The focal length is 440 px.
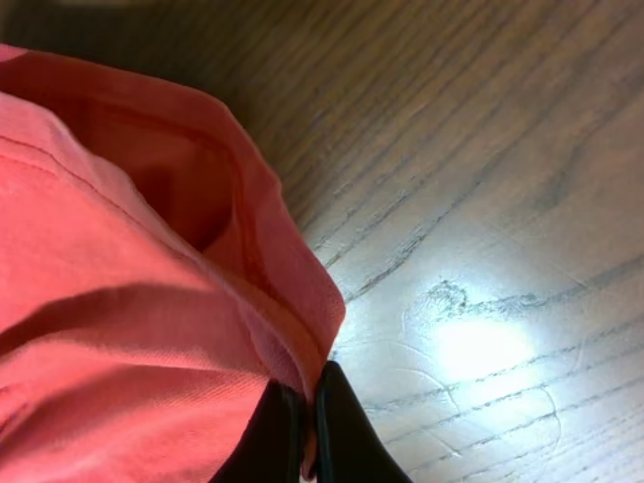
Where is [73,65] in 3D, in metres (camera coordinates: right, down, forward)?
(-0.084, -0.060, 0.143)

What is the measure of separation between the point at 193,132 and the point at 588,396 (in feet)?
0.624

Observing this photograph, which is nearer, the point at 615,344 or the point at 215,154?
the point at 215,154

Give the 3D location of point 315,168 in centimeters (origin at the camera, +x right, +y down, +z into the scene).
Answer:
(-0.2, -2.7, 15.8)

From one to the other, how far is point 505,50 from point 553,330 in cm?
10.8

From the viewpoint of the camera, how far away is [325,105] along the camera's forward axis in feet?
0.491

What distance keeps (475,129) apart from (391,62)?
0.037 metres

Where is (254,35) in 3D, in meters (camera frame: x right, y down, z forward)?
(-0.023, -0.068, 0.143)

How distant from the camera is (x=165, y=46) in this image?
0.479ft

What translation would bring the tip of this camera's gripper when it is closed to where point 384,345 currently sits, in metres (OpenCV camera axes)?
(0.030, 0.009, 0.089)

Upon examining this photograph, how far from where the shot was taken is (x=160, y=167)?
0.493 ft

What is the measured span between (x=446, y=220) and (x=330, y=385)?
0.318 feet

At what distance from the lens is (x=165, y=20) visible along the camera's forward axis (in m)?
0.143

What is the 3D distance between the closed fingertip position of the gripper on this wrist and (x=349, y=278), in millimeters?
82

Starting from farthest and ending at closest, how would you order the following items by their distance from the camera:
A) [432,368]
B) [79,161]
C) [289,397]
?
[432,368] → [79,161] → [289,397]

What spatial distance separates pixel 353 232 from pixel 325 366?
0.264ft

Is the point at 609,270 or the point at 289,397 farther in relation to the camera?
the point at 609,270

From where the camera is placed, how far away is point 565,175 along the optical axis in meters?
0.153

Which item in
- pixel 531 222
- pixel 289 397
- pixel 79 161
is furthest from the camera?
pixel 531 222

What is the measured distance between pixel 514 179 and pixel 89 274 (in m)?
0.156

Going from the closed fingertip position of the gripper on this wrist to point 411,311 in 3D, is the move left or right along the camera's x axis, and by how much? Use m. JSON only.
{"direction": "right", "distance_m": 0.040}

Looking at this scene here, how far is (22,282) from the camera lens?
159 mm

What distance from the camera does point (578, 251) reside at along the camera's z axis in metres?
0.163

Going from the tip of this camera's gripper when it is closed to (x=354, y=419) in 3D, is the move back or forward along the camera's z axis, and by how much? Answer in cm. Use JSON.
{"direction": "back", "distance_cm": 2.4}

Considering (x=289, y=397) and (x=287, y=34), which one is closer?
(x=289, y=397)

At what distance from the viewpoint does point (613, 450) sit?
0.639ft

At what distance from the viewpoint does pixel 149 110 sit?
0.145 metres
